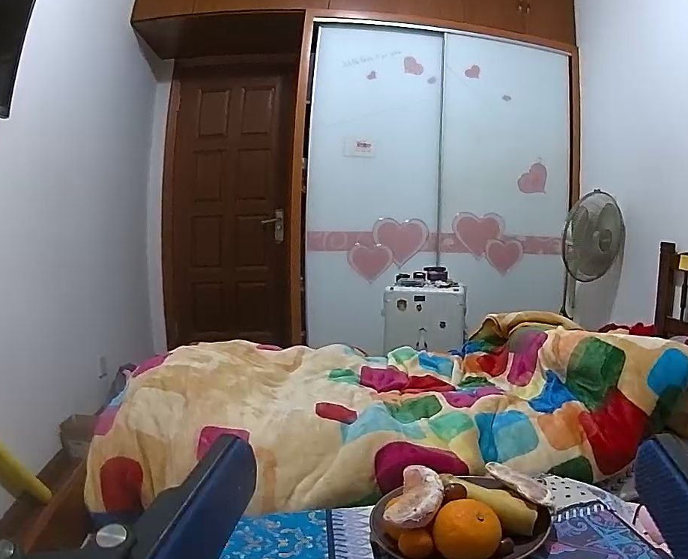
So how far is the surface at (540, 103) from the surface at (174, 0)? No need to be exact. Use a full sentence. The surface at (540, 103) and the surface at (174, 0) are 2.1 metres apart.
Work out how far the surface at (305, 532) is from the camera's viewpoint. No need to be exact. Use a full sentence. Along the camera's viewing axis, the surface at (305, 532) is 0.5 metres out.
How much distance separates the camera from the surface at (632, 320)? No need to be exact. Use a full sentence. The surface at (632, 320) lies at roughly 1.8 metres from the camera.
